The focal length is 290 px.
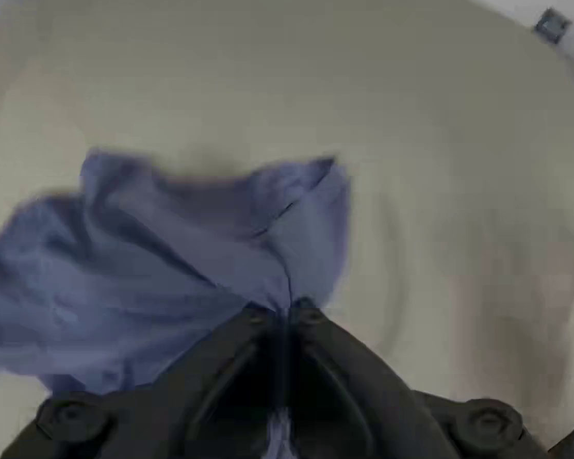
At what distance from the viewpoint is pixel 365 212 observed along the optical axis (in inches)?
11.11

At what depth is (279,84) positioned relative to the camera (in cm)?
32.6

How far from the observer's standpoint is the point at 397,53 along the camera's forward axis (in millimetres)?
399

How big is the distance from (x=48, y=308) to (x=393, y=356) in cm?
30.5

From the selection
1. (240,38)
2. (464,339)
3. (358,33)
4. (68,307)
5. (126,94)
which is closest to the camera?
(68,307)

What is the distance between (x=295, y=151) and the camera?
0.294m

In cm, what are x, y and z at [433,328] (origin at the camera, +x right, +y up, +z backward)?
(13.8, -10.0, -25.2)

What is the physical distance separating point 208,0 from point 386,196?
0.445 m

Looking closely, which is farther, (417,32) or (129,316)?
(417,32)

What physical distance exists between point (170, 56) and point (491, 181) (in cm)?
46.1

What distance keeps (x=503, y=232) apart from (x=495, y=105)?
25.7 centimetres

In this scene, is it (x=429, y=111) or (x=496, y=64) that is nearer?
(x=429, y=111)

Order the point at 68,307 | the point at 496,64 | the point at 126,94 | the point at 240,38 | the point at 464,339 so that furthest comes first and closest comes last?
the point at 496,64
the point at 240,38
the point at 126,94
the point at 464,339
the point at 68,307

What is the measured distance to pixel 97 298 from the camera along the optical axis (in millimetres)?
204

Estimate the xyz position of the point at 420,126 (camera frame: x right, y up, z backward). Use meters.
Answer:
(0.175, 0.129, -0.339)

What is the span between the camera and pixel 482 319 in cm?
26.2

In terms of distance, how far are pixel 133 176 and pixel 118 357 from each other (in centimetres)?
16.2

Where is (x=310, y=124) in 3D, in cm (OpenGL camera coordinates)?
(2.6, 11.6, -31.0)

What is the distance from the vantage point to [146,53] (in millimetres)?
316

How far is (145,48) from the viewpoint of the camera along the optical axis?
1.049 ft

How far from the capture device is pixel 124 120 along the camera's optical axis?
0.275 meters

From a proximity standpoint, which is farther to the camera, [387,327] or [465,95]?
[465,95]

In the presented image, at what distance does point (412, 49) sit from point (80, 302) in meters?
0.585
